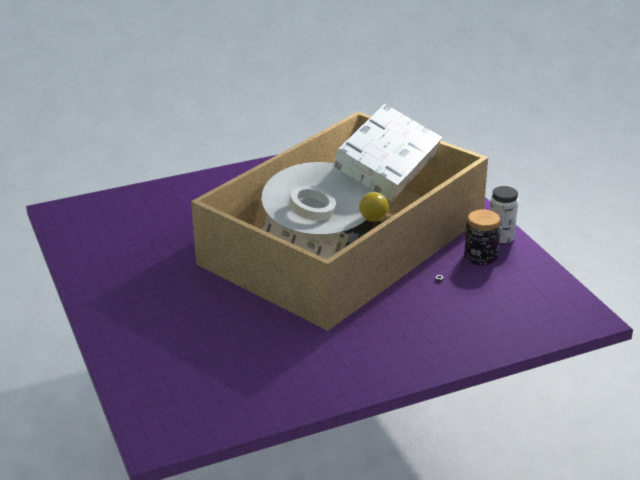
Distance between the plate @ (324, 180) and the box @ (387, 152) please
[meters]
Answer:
0.17 m
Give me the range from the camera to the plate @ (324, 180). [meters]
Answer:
2.60 m
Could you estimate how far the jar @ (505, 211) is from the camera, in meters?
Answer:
2.54 m
